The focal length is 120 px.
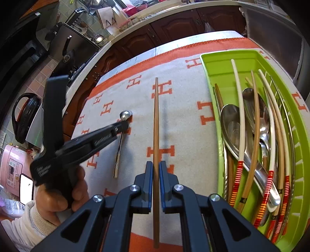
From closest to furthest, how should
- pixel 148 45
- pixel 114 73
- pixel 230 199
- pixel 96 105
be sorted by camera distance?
pixel 230 199, pixel 96 105, pixel 114 73, pixel 148 45

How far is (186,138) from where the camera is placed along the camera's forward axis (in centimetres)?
16.4

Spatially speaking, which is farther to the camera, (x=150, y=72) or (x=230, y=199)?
(x=150, y=72)

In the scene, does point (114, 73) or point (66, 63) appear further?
point (66, 63)

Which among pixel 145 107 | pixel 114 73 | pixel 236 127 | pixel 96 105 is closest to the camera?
pixel 236 127

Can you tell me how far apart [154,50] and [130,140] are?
0.366m

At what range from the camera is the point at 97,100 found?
384 mm

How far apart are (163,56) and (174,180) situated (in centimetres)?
34.8

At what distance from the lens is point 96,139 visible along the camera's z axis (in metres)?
0.114

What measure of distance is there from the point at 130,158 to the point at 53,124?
136 millimetres

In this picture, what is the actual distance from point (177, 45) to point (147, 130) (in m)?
0.325

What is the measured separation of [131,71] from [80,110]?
0.353 metres

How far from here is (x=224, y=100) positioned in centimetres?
15.6

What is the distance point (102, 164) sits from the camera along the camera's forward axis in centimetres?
22.4

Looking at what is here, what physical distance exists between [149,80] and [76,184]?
267 millimetres

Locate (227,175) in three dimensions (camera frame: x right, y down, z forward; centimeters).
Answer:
(8.2, 4.7, 11.1)

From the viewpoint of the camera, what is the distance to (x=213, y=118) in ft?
0.510

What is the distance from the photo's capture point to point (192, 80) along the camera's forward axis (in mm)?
206

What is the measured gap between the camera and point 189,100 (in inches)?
7.46

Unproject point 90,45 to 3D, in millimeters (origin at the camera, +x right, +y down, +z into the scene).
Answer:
(-521, -704, 645)

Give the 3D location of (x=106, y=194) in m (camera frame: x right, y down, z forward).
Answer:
(-0.090, 0.112, 0.186)

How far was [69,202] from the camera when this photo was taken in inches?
4.08

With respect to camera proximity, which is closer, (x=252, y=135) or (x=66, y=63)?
(x=252, y=135)
